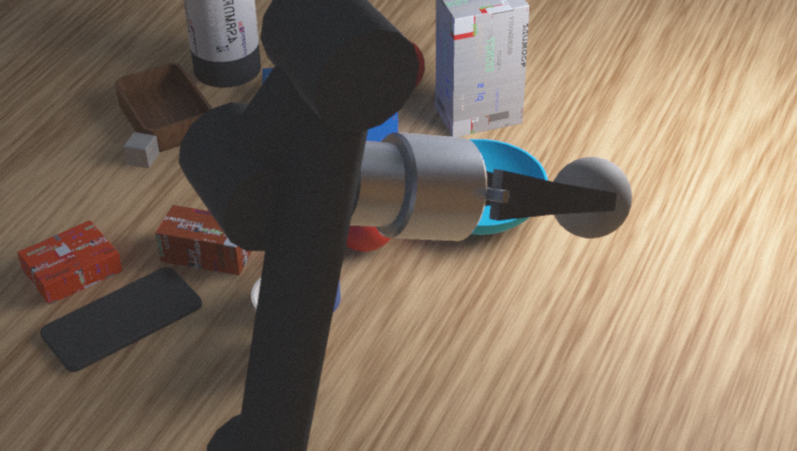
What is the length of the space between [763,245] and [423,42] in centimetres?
55.1

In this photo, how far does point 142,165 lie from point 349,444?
0.49 meters

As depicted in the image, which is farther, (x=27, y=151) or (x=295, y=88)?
(x=27, y=151)

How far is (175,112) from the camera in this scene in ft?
5.34

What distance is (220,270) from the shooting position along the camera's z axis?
1.41 meters

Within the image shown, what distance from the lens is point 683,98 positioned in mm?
1638

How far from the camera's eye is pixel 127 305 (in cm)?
136.3

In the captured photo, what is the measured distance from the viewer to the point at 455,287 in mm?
1387

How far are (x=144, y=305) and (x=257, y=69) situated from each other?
0.44 metres

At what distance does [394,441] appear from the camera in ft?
4.04

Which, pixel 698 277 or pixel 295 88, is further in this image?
pixel 698 277

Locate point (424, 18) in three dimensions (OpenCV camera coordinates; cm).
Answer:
(3.5, -28.4, 178.9)

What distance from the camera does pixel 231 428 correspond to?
1059 millimetres

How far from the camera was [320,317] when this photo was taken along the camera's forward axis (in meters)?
0.94

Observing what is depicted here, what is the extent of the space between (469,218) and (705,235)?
552mm

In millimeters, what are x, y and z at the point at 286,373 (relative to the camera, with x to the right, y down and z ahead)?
(-83, 109, 965)

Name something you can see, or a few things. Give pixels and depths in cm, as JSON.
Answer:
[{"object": "phone", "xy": [120, 318], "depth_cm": 134.9}, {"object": "box", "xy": [480, 63], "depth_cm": 152.4}]

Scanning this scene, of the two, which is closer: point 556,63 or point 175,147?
point 175,147
